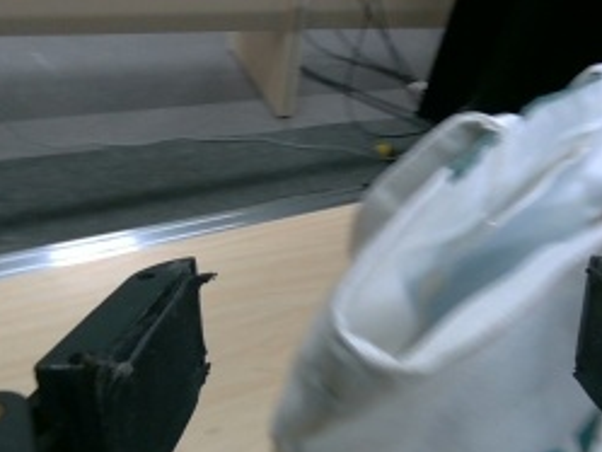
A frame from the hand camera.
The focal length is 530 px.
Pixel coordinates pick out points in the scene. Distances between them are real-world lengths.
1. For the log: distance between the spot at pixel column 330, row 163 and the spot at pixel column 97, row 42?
1.1 metres
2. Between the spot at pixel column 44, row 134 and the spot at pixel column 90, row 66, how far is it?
0.4 metres
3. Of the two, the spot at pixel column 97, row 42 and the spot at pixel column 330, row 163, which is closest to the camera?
the spot at pixel column 330, row 163
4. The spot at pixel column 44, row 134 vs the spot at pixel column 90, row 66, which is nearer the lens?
the spot at pixel column 44, row 134
